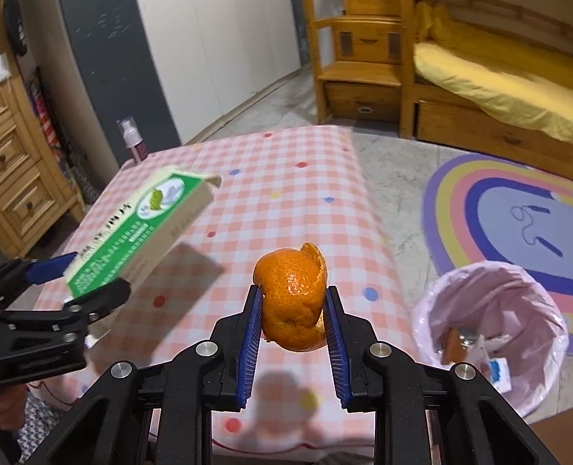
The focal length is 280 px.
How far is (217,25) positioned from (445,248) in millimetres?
1623

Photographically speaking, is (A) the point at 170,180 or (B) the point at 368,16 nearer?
(A) the point at 170,180

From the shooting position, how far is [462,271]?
1.272ft

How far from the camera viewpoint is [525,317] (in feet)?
1.121

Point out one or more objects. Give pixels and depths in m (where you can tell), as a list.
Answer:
- wooden bunk bed [496,74]: 0.873 m
- rainbow rug [543,226]
- spray bottle [132,139]: 0.472 m
- pink checked table [289,189]: 0.356 m

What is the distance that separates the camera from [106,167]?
1143mm

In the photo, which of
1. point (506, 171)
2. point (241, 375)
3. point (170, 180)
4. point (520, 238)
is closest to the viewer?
point (241, 375)

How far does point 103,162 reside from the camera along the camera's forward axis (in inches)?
44.27

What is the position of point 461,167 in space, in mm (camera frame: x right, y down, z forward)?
(735, -269, 1011)

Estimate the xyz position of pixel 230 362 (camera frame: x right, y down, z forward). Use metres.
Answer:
(-0.016, 0.037, 0.074)

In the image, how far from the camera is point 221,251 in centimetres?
29.7

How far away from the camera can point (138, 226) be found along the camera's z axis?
192 mm

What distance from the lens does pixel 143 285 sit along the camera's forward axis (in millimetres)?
277

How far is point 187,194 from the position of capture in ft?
0.653

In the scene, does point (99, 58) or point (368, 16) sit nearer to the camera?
point (99, 58)

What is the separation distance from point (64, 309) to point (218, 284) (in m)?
0.157

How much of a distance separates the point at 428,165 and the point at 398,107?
0.392 meters

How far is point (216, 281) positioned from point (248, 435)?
149 mm
